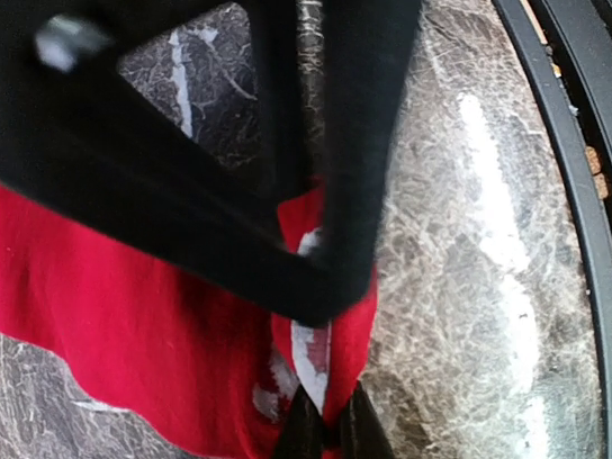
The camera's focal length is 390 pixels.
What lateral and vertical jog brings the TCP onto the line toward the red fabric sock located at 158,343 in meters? Left by 0.051 m, up by 0.002 m.
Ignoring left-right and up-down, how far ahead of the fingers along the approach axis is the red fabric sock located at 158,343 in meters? 0.013 m.
